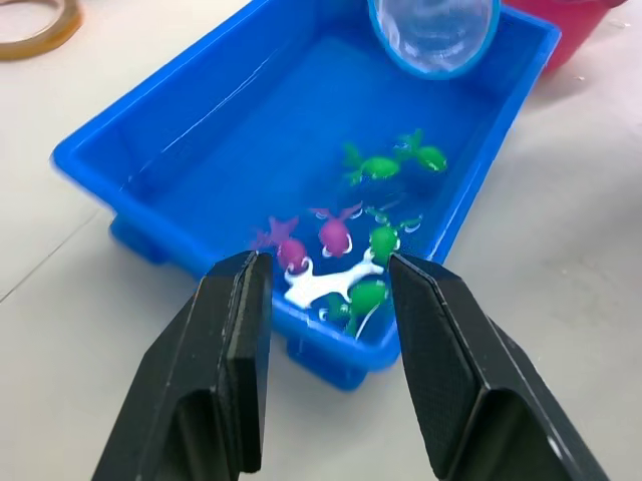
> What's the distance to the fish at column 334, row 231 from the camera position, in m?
about 0.233 meters
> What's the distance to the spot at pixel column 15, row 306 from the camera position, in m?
about 0.227 meters
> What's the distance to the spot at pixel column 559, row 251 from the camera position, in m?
about 0.278 meters
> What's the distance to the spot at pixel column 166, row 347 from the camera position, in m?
about 0.062 meters
